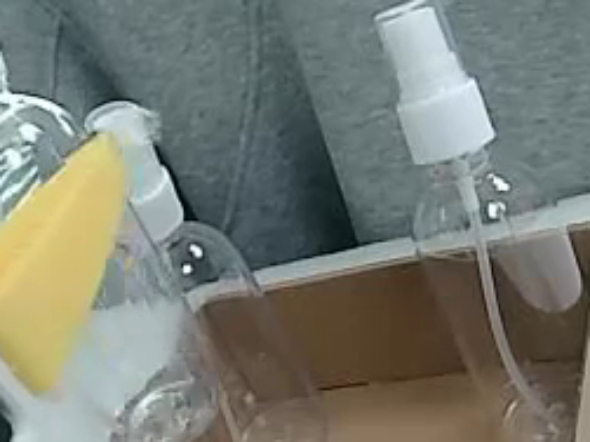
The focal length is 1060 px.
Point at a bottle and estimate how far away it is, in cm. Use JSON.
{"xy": [497, 273], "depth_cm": 32.5}
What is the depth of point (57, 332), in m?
0.218
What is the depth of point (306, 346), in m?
0.406
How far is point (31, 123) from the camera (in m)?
0.258
